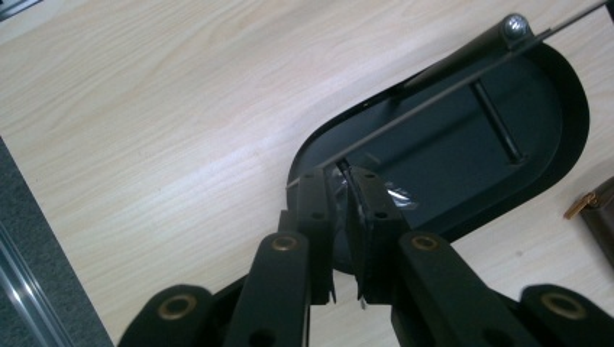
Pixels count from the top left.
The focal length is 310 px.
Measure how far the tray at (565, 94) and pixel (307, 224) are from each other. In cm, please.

About 35.0cm

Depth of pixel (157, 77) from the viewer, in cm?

About 31.1cm

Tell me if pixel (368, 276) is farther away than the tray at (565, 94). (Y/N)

N

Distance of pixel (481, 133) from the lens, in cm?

About 31.2cm

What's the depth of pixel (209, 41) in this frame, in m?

About 0.311m

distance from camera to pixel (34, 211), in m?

About 0.910m

